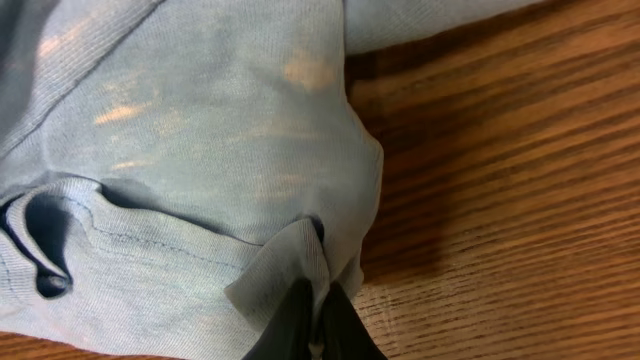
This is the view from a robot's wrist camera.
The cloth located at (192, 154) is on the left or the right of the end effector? left
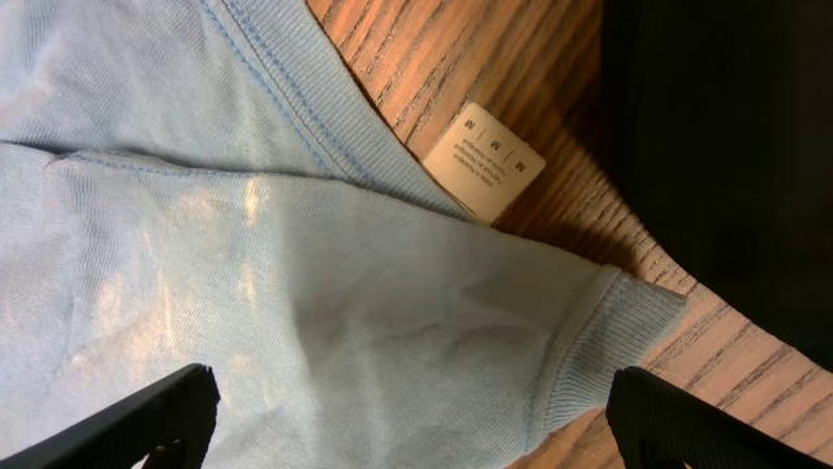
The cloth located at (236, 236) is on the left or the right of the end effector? left
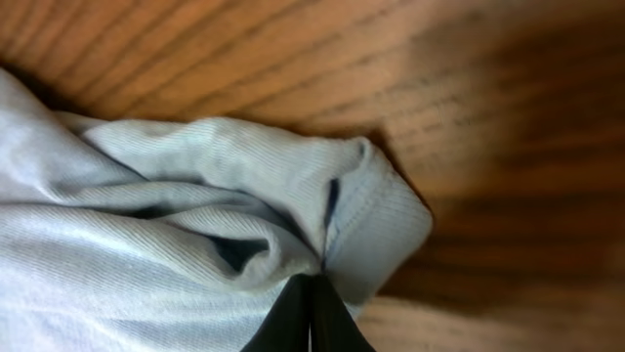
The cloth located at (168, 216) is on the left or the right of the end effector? left
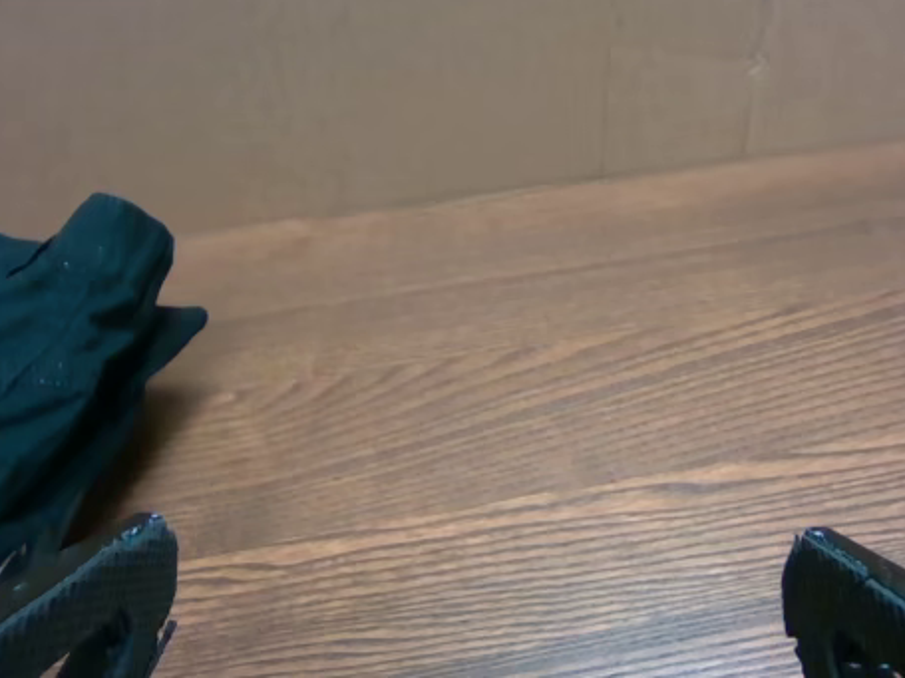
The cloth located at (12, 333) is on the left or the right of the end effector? left
